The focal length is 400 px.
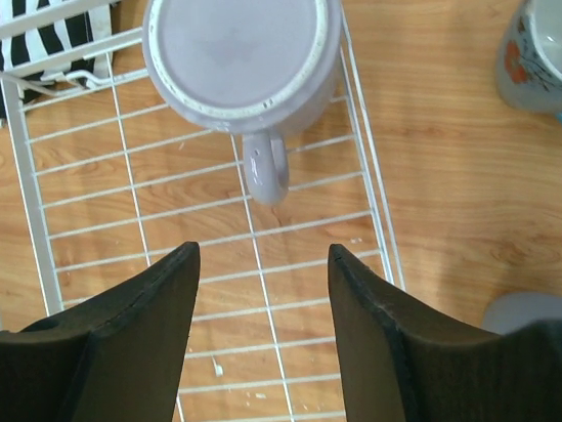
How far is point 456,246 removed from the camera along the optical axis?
0.980 ft

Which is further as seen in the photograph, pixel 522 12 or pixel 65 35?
pixel 65 35

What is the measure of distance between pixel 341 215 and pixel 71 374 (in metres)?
0.27

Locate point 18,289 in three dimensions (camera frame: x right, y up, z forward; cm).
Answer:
(-24.9, -7.4, 37.6)

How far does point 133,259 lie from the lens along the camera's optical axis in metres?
0.35

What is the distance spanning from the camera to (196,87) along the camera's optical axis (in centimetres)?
19.6

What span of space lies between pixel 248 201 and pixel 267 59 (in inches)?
6.11

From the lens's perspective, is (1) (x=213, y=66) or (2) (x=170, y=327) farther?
(1) (x=213, y=66)

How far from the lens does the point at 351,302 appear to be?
0.10 m

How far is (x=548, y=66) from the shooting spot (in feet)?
0.62

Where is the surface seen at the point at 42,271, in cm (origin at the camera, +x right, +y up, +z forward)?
(-18.5, -4.7, 30.6)

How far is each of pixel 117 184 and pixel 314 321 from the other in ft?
0.68

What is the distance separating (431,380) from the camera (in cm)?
5.4

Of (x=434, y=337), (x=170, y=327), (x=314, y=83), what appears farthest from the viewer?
(x=314, y=83)

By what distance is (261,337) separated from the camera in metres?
0.33

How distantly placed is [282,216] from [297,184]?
28mm

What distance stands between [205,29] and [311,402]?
28.4cm

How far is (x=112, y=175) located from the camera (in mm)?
352

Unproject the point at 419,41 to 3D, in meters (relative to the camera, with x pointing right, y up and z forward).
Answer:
(0.105, 0.129, 0.298)

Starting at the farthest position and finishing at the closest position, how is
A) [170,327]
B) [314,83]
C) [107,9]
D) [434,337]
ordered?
[107,9]
[314,83]
[170,327]
[434,337]

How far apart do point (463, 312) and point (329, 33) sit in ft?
0.75

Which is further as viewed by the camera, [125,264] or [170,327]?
[125,264]

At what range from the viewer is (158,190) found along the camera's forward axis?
1.128 feet
